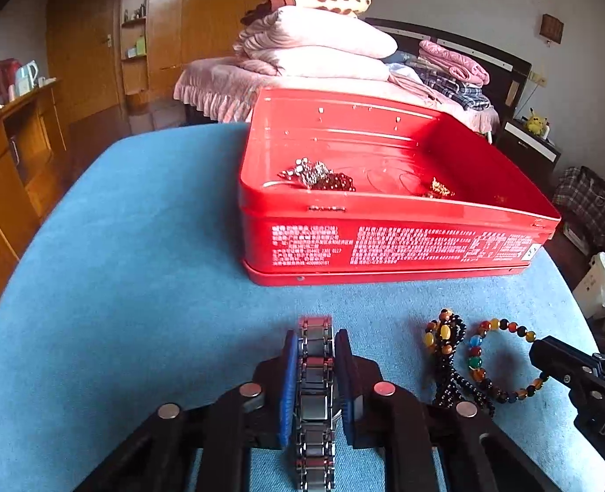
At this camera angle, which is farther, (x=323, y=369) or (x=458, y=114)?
(x=458, y=114)

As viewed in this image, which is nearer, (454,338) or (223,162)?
(454,338)

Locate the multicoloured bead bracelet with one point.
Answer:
(483,356)

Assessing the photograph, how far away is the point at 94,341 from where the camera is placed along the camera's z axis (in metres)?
0.122

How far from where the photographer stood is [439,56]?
1220mm

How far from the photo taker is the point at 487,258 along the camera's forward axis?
164 millimetres

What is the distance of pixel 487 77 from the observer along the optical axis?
116.6 cm

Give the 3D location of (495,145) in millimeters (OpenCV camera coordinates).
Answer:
(1442, -806, 1565)

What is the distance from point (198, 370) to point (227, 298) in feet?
0.155

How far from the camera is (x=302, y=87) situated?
82.7 centimetres

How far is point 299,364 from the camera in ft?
0.332

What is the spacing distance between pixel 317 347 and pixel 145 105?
3.406m

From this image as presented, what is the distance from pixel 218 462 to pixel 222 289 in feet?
0.403

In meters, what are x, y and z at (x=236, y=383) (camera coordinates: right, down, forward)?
(-0.034, 0.067, 0.119)

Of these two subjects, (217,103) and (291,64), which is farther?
(217,103)

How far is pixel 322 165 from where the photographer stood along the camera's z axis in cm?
24.4

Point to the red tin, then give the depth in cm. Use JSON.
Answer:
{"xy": [385, 242], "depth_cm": 14.3}

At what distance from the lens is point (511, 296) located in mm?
169

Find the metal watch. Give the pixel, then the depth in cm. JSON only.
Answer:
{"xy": [314, 403], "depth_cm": 9.0}

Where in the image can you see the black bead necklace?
[452,377]

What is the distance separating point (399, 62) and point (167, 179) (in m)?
2.484
